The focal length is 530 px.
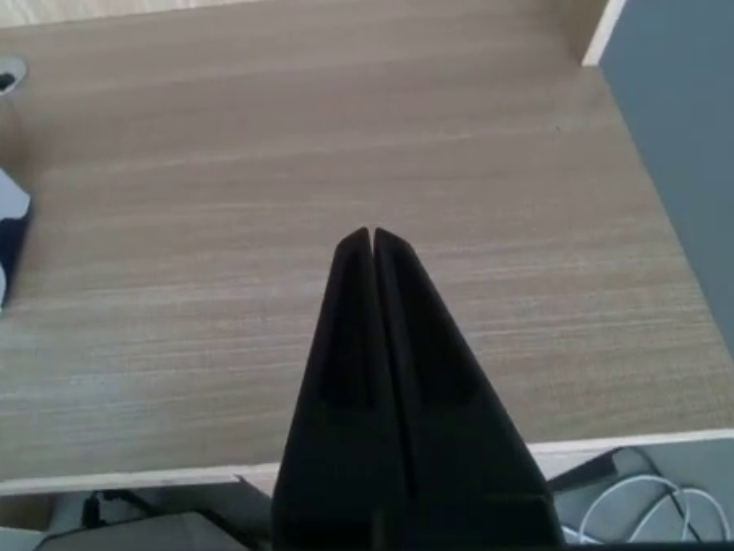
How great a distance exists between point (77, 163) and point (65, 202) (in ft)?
0.134

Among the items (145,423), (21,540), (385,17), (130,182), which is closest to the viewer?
(145,423)

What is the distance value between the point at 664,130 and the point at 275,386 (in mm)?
1428

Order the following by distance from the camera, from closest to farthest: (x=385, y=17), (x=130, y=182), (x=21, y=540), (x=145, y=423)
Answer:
(x=145, y=423), (x=130, y=182), (x=385, y=17), (x=21, y=540)

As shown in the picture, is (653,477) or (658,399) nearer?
(658,399)

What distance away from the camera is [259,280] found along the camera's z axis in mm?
379

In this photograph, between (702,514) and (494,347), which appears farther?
(702,514)

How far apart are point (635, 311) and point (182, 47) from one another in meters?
0.456

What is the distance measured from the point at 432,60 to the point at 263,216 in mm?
224

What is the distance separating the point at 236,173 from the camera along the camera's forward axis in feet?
1.400

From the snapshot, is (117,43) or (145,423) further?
(117,43)

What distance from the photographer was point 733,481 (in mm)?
1012

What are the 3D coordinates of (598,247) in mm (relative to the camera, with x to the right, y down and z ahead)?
(169, -21, 402)

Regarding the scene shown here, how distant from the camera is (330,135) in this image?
0.447m

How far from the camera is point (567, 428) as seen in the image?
1.109ft

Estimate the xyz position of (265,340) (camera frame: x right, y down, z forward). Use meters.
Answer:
(-0.070, 0.044, 0.357)

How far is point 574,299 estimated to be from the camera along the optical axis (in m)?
0.381

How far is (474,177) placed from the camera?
0.427 metres

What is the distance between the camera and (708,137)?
1.416m

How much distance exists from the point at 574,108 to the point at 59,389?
460 millimetres

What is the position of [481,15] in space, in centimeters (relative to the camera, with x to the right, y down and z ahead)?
(11.0, -25.3, 52.1)

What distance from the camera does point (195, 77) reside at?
0.480 meters

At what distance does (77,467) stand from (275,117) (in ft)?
1.018
